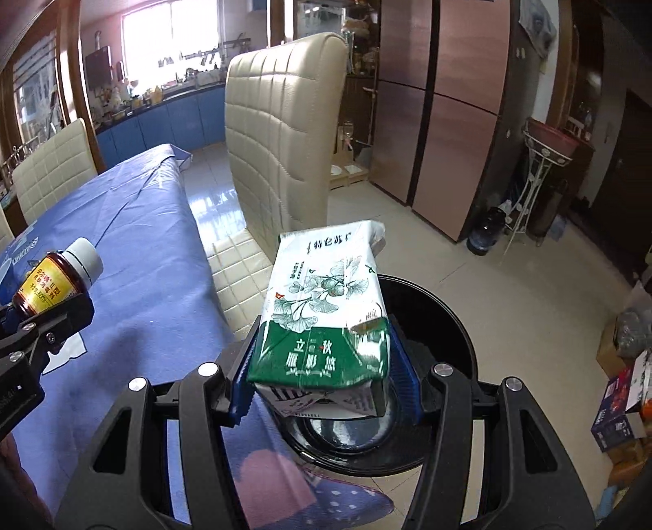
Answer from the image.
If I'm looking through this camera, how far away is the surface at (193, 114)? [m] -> about 2.282 m
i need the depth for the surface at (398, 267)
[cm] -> about 123.3 cm
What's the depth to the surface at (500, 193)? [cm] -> about 129.2 cm
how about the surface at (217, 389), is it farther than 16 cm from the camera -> no
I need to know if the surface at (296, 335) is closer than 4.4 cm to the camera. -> no
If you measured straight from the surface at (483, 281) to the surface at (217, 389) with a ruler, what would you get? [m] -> about 1.399 m
